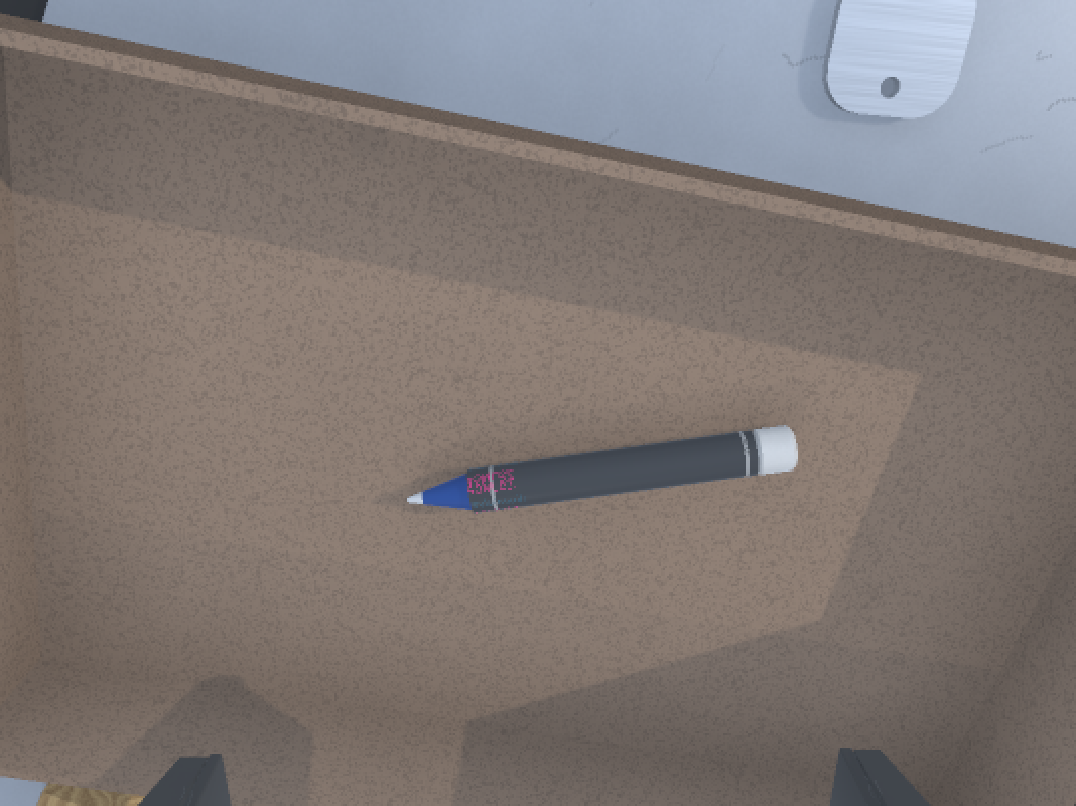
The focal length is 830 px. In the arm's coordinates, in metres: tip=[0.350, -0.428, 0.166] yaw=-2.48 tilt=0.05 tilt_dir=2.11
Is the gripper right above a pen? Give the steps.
Pen: at (617, 470)
Going straight down, the gripper lands at: (532, 548)
Offset right in the image ≈ 0.020 m
Offset up in the image ≈ 0.027 m
Image right, in the arm's axes = (cos(yaw), sin(yaw)) = (cos(-2.48), sin(-2.48)) = (-0.789, -0.614)
Image up, in the arm's axes = (-sin(yaw), cos(yaw)) = (0.614, -0.789)
Move = offset right · image right + offset up · image up = 0.020 · (-0.789, -0.614) + 0.027 · (0.614, -0.789) = (0.001, -0.034) m
Goal = tip + move = (0.350, -0.428) + (0.001, -0.034) = (0.351, -0.462) m
Length of the move = √(0.001² + (-0.034)²) = 0.034 m
Lined up (within 0.02 m)? 0.034 ≥ 0.02, so no
